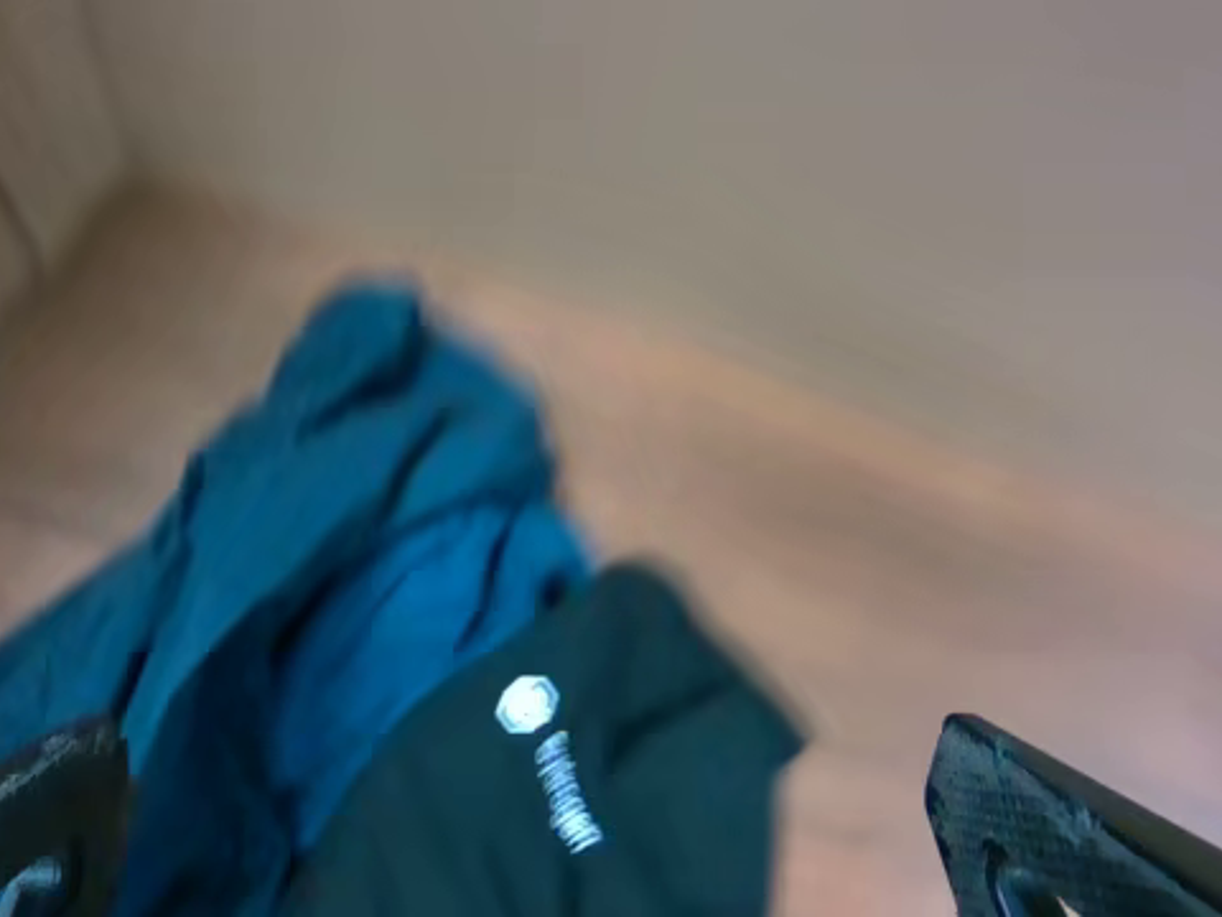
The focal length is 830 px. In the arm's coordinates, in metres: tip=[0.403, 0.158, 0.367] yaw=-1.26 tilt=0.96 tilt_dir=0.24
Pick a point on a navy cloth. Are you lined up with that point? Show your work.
Navy cloth: at (357, 548)
Where the gripper would land if lowered straight down: (451, 871)
Gap right in the picture: about -0.056 m
Gap up in the picture: about 0.144 m
Picture right, in the arm's axes = (cos(yaw), sin(yaw)) = (cos(-1.26), sin(-1.26)) = (0.306, -0.952)
Picture up, in the arm's axes = (-sin(yaw), cos(yaw)) = (0.952, 0.306)
Move = gap right * picture right + gap up * picture up = -0.056 * (0.306, -0.952) + 0.144 * (0.952, 0.306) = (0.120, 0.097) m
Goal = tip + move = (0.403, 0.158) + (0.120, 0.097) = (0.523, 0.255) m
Length of the move = sqrt(0.120^2 + 0.097^2) = 0.154 m
Lined up (within 0.02 m)? 0.154 >= 0.02, so no
